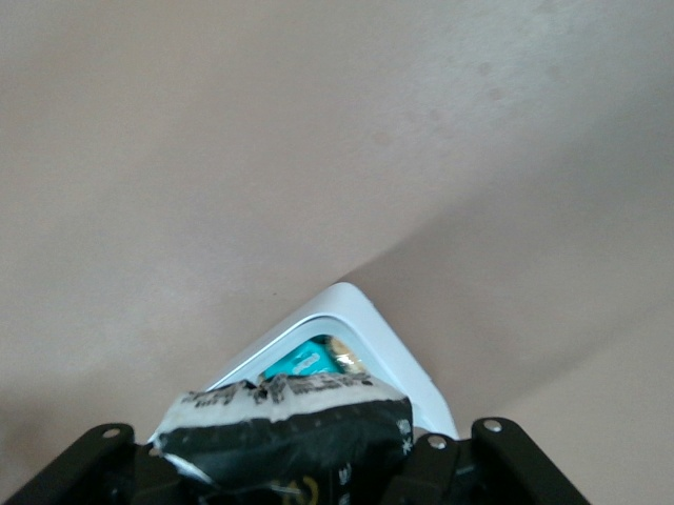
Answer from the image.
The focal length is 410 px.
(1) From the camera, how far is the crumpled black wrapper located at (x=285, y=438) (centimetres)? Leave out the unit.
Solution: 8.8
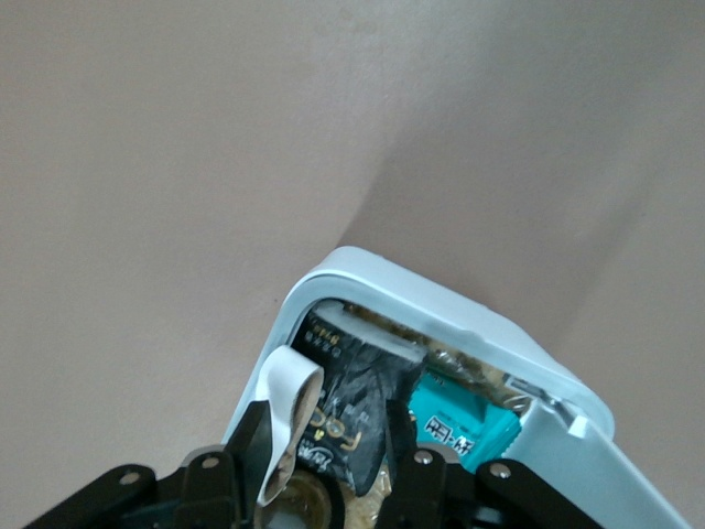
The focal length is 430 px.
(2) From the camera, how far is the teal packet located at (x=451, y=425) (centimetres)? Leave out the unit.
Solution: 17.4
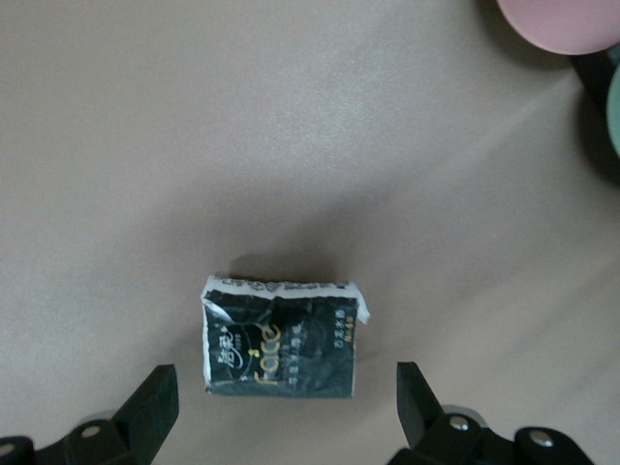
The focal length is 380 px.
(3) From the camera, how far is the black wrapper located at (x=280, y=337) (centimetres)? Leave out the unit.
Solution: 17.8
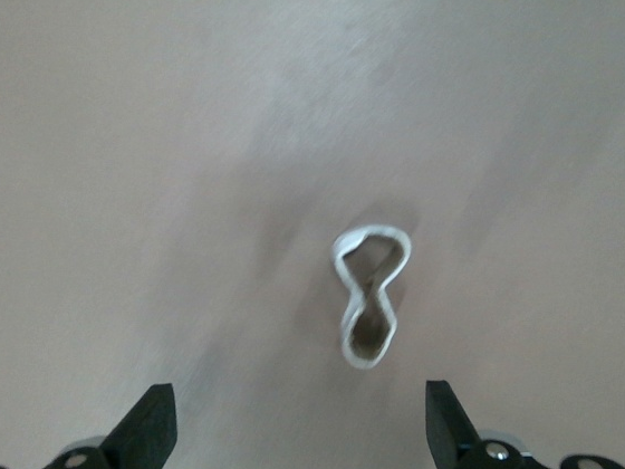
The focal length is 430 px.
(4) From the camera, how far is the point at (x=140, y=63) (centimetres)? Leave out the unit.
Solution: 19.5
